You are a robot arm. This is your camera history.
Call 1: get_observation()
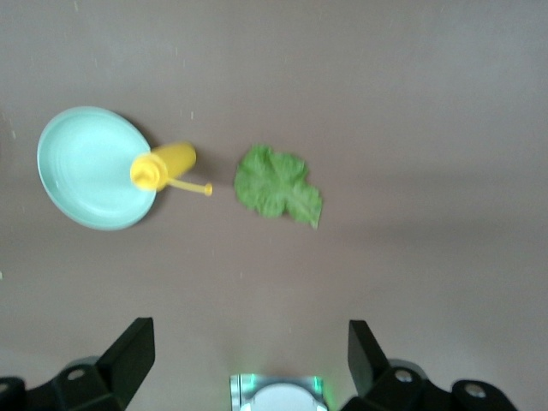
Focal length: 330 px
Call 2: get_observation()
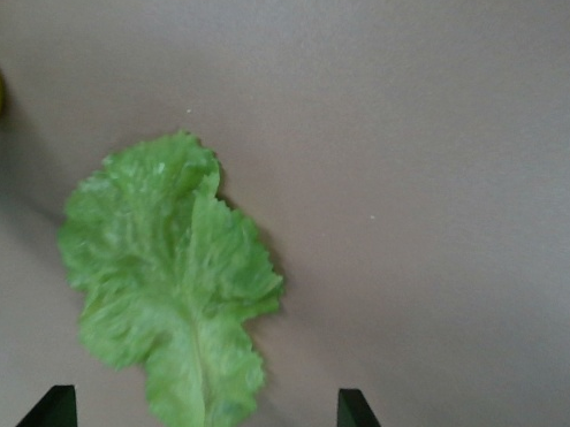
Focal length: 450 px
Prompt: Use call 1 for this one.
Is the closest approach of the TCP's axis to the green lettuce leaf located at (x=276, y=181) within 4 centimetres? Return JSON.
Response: {"result": false}

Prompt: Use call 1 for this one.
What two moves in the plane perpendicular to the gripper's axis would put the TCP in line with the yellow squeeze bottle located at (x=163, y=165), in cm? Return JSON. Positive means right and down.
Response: {"right_cm": -12.7, "down_cm": -8.2}

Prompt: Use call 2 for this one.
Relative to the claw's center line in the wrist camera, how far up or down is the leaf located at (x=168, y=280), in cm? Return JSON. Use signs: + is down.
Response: {"down_cm": -3.0}

